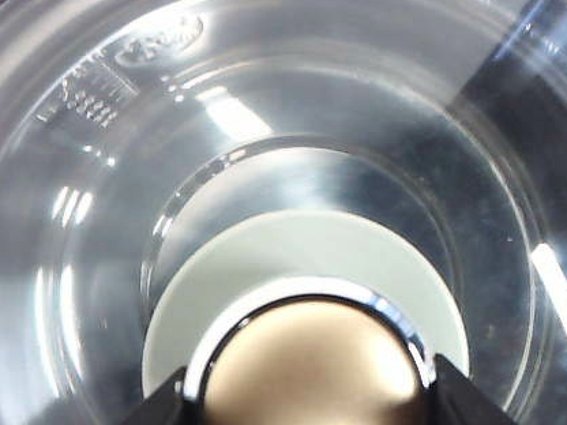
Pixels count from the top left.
Say how far pixel (22,10) is from pixel (552,3). In cm, please. Just the number.
Answer: 13.8
Say how far pixel (34,308) is from pixel (406,205). In cm, please. Just the number.
Answer: 15.2
Say how far pixel (154,52) is from pixel (235,143). In cm, please. Just the number.
Answer: 6.8
Next: pixel (22,10) or pixel (519,365), which is closer to the camera?
Answer: pixel (22,10)
